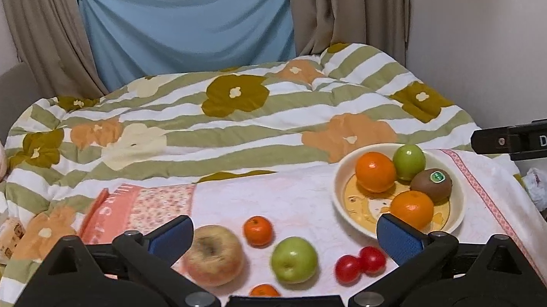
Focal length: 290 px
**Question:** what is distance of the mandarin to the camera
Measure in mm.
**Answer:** The mandarin lies at roughly 347 mm from the camera.

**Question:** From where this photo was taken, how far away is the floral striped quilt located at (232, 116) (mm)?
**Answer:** The distance between the lens and the floral striped quilt is 961 mm.

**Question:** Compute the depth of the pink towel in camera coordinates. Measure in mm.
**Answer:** The pink towel appears at a camera distance of 426 mm.

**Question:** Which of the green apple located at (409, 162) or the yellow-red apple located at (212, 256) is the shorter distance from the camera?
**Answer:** Of the green apple located at (409, 162) and the yellow-red apple located at (212, 256), the one in front from the camera's view is the yellow-red apple.

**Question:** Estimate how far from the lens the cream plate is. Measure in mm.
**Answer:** Along the camera's viewing axis, the cream plate is 355 mm out.

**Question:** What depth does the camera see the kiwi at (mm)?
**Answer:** In camera coordinates, the kiwi has a depth of 357 mm.

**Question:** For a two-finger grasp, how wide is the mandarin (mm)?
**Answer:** The real-world width of the mandarin is close to 39 mm.

